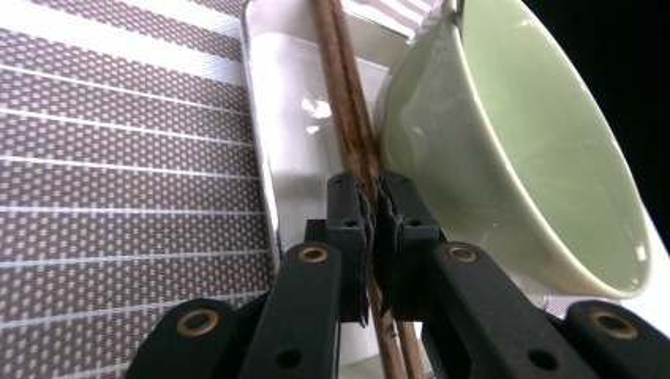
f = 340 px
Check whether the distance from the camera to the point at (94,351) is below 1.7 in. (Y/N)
N

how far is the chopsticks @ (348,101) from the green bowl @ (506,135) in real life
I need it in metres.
About 0.095 m.

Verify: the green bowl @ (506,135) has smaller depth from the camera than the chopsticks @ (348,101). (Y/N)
N

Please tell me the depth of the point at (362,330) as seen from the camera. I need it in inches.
Roughly 4.7 in from the viewpoint.

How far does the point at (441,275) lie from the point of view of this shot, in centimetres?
Its depth is about 6.7 cm.

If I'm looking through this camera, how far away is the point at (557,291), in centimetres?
About 8.8 cm from the camera.

